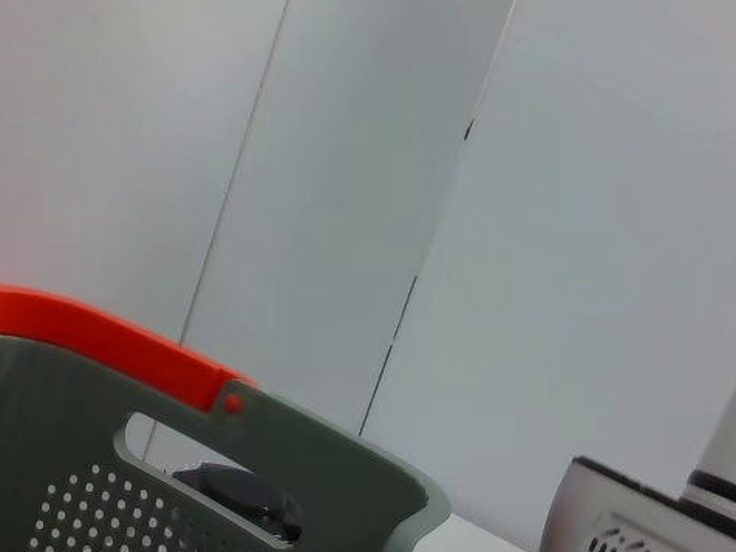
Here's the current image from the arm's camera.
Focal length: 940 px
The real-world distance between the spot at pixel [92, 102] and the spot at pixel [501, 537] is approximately six hundred twenty-four millimetres.
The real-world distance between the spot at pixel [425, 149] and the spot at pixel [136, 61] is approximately four hundred ten millimetres.
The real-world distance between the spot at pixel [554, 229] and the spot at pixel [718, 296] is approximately one hundred fifty-four millimetres.
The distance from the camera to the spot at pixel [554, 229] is nine hundred four millimetres.
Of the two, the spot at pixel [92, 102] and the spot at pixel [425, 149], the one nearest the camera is the spot at pixel [92, 102].
